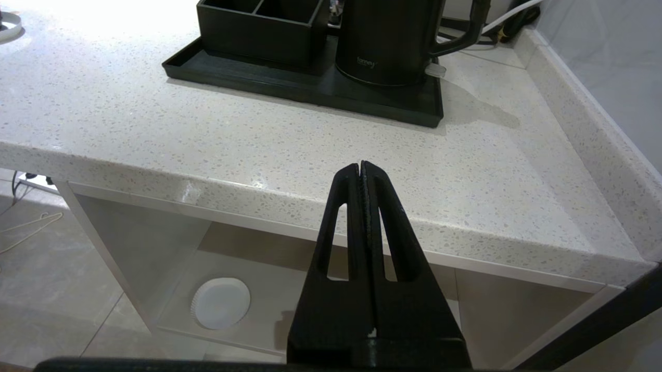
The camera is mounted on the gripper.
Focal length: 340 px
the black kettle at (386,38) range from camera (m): 0.414
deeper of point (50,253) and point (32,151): point (50,253)
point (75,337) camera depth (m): 1.031
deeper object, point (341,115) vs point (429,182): point (341,115)
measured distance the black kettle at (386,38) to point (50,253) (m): 1.415
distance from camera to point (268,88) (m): 0.407
